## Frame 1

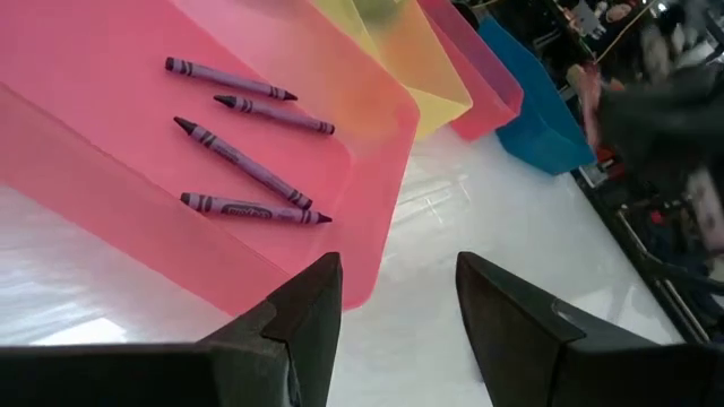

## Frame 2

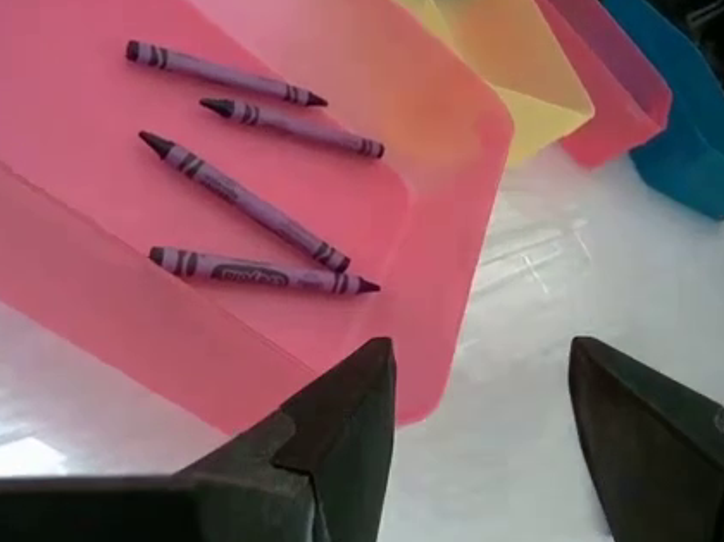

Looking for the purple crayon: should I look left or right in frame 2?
left
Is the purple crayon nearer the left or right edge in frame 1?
left
